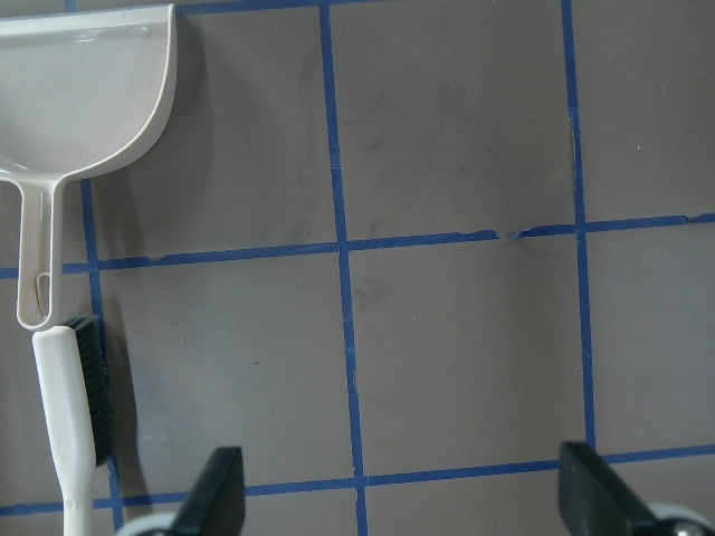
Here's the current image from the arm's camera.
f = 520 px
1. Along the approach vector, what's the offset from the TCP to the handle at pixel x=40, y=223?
Around 0.297 m forward.
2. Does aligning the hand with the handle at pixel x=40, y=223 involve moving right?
No.
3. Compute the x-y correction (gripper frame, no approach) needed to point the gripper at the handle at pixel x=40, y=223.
Go 0.291 m left and 0.070 m up.
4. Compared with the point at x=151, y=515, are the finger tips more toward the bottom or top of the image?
The finger tips are closer to the top edge than the point at x=151, y=515.
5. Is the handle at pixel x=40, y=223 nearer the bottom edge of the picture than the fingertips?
No.
